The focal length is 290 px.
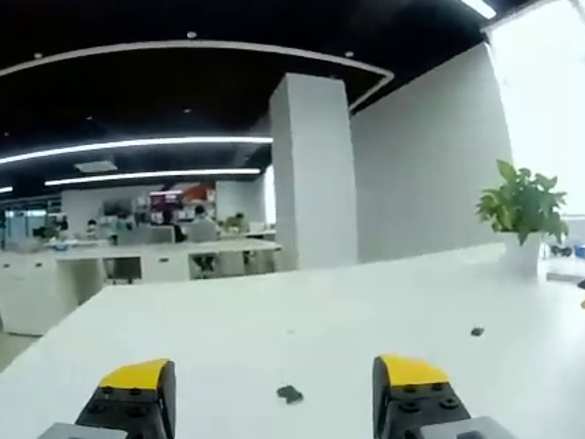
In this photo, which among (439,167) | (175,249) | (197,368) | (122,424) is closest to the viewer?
(122,424)

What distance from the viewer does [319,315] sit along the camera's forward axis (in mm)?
574

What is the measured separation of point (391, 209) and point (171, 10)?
2670mm

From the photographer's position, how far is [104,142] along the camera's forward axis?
3.280m

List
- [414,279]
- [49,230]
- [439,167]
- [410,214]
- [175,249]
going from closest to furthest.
[414,279] < [175,249] < [439,167] < [410,214] < [49,230]

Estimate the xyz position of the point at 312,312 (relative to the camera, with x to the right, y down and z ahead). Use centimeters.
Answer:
(4.4, 19.7, 59.7)

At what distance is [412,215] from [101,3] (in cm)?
311.5

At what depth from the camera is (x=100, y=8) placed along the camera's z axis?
4.143 feet

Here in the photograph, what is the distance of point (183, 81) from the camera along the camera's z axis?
8.145 ft

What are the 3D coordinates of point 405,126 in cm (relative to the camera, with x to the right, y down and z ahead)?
(113.4, -92.1, 264.4)

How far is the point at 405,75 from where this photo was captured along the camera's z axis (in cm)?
251.9

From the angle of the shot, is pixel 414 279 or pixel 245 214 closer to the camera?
pixel 414 279

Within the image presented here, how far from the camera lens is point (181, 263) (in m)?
1.973

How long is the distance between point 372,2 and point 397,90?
1.228 m

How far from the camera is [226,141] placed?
3919 mm

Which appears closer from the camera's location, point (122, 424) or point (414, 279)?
point (122, 424)

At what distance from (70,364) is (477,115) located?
102.85 inches

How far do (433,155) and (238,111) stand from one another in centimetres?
222.5

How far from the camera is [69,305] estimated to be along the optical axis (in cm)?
168.2

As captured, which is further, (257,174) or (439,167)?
(257,174)

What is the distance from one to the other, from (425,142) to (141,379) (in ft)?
9.102

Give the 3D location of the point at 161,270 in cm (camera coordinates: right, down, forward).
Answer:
(-93.0, 36.2, 191.4)

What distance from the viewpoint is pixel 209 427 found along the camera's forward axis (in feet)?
0.723
